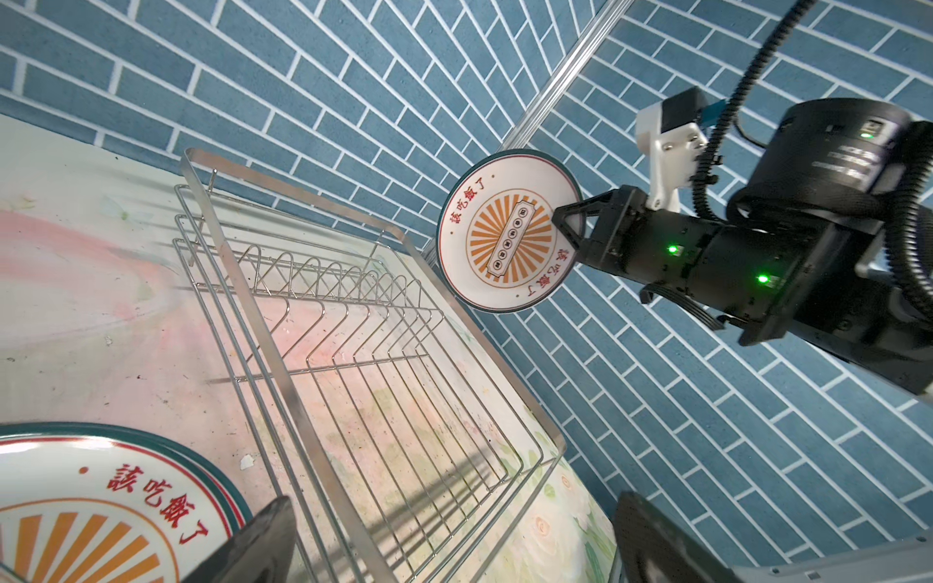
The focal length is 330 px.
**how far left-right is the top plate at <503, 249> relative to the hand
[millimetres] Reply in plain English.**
The lateral shift required before the jaws line up with the top plate at <503, 249> is 61mm right.

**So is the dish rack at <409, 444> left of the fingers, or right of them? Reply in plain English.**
Measured against the claw, the dish rack at <409, 444> lies left.

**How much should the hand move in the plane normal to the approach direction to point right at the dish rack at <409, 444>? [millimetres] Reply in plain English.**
The in-plane displacement from the gripper axis to the dish rack at <409, 444> amounts to 49mm left and 212mm down.

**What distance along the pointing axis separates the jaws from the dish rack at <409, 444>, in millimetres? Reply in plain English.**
Counting only the direction the gripper points, the dish rack at <409, 444> is ahead of the jaw tips by 226mm.

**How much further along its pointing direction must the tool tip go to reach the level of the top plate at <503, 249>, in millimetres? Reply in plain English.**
The top plate at <503, 249> lies ahead of the gripper tips, along the gripper axis, by 303mm.

